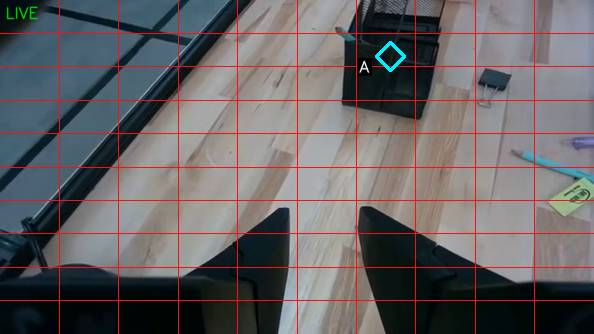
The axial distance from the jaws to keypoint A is 25.2 cm.
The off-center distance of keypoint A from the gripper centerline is 8.8 cm right.
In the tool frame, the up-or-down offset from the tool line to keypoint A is 6.1 cm up.
